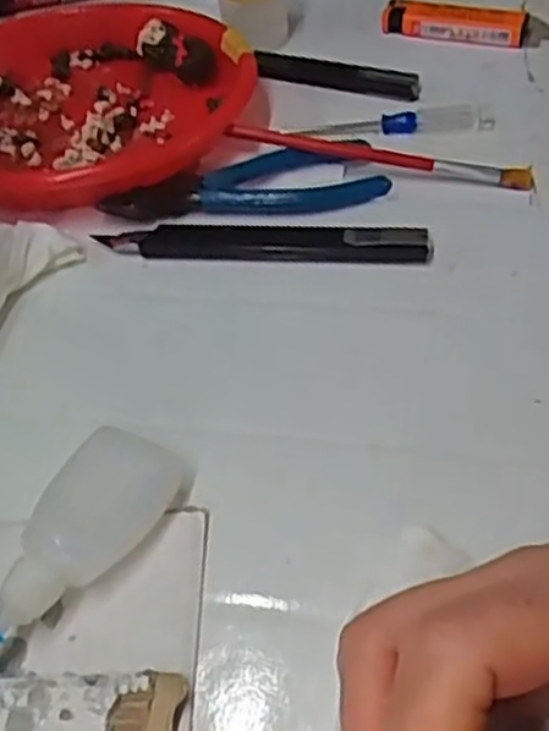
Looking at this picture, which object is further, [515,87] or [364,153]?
[515,87]

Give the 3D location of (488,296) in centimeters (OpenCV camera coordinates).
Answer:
(8.5, -2.7, 35.0)

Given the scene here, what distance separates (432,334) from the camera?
340 millimetres

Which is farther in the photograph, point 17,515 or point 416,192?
point 416,192

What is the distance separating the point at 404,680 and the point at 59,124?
35.9cm

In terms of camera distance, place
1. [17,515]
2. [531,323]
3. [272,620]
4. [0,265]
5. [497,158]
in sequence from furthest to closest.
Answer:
[497,158] > [0,265] > [531,323] > [17,515] > [272,620]

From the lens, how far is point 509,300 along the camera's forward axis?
0.35m

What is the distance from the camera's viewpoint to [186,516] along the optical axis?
29.4 cm

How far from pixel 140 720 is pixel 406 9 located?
0.40 meters

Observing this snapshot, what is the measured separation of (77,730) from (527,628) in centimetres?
13.4

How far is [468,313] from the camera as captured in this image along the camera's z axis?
1.131ft

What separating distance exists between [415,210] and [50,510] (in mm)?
207

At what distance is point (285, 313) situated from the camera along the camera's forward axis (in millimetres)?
354

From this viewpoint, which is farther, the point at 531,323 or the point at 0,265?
the point at 0,265

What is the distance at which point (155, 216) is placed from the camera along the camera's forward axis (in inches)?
15.64

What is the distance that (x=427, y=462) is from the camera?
0.30 meters

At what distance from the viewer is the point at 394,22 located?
1.625 ft

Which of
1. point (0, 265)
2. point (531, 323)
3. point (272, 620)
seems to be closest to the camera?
point (272, 620)

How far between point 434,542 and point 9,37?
0.37 metres

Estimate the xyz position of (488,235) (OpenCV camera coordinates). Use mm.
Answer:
(89, -54, 368)

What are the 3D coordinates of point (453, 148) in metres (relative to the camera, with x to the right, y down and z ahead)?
(0.088, -0.107, 0.435)

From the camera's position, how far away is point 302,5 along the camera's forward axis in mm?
526

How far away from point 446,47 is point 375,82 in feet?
0.17
